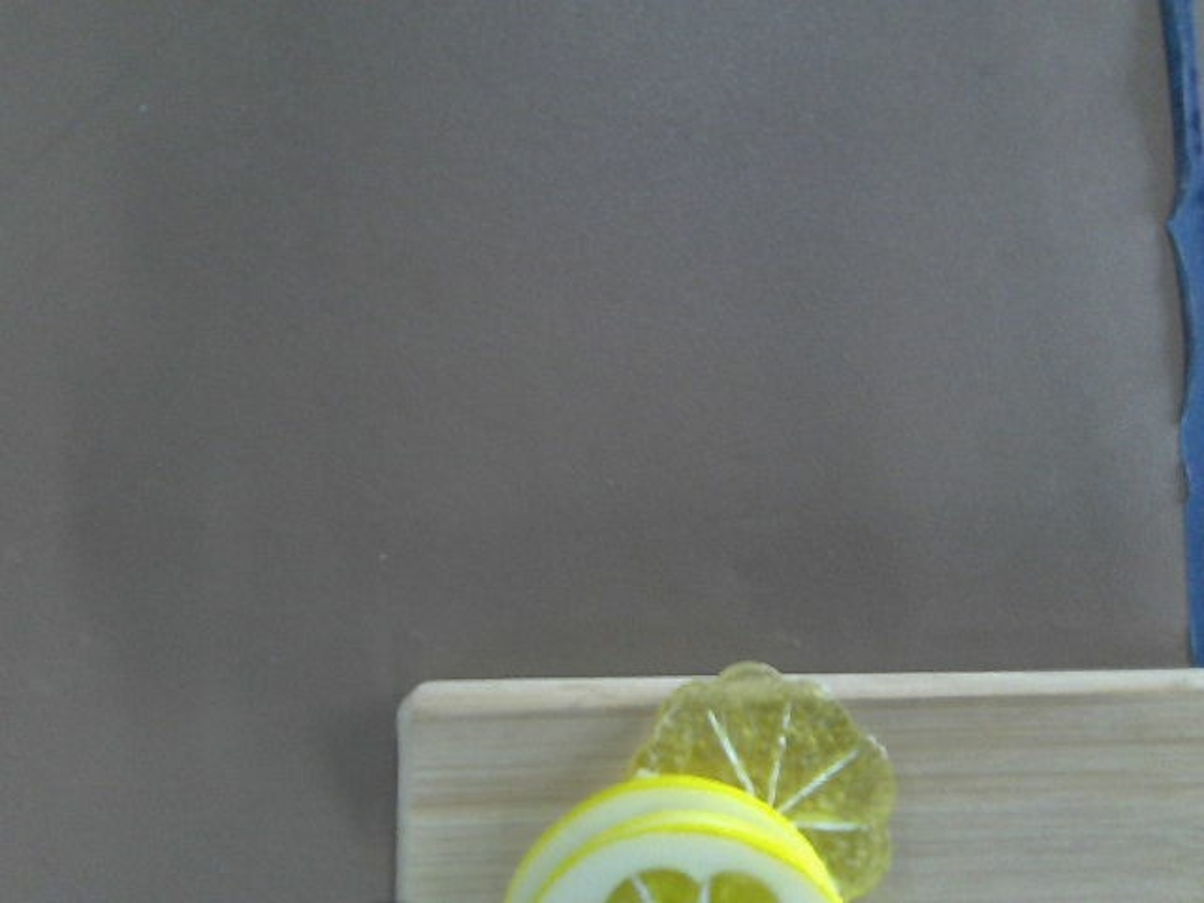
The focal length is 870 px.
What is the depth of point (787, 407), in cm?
18.2
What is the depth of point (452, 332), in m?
0.181
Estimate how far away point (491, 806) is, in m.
0.159
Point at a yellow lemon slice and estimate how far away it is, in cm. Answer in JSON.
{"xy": [668, 858], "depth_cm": 13.0}
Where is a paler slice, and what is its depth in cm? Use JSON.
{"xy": [772, 753], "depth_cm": 15.5}
